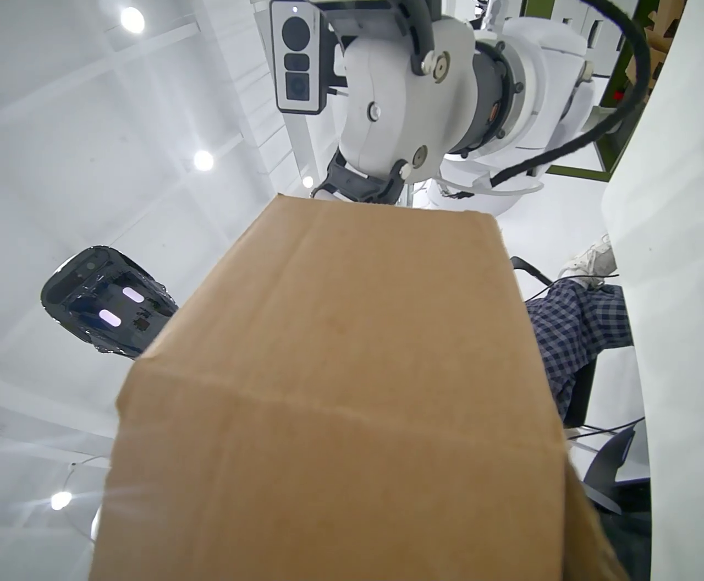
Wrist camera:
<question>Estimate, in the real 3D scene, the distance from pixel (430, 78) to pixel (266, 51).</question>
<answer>483.6 cm</answer>
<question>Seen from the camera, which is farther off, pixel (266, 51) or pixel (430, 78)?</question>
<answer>pixel (266, 51)</answer>
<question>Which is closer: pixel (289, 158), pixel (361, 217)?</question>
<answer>pixel (361, 217)</answer>
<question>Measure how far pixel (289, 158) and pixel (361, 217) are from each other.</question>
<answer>485.1 cm</answer>
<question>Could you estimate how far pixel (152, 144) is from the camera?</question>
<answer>310.7 cm</answer>
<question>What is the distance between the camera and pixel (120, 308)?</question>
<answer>42.8 cm</answer>
